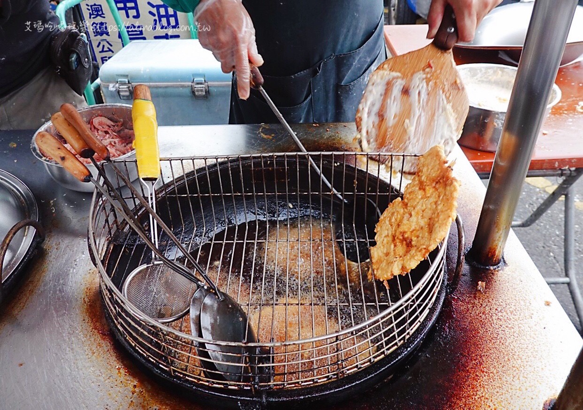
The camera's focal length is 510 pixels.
Q1. What is the maximum extent of the fried shrimp cracker? Answer in centimetres. Reply in plain English.
A1. It's about 20 centimeters long.

Q2. Along the viewing direction, how far away is the metal ladle seen at (x=213, y=294)? Answer in centimetres. Reply in plain English.
A2. 69 centimeters from the camera.

Q3. How wide must the gripper open to fit around the wooden paddle? Answer in centimetres. Reply in plain English.
A3. My estimate is 17 centimeters.

Q4. Compare the depth of the blue cooler box and the wooden paddle; which is closer to the camera? Reply in plain English.
A4. The wooden paddle is the nearer one.

Q5. Distance of the fried shrimp cracker from the lens? Answer in centimetres. Reply in plain English.
A5. Roughly 73 centimeters from the viewpoint.

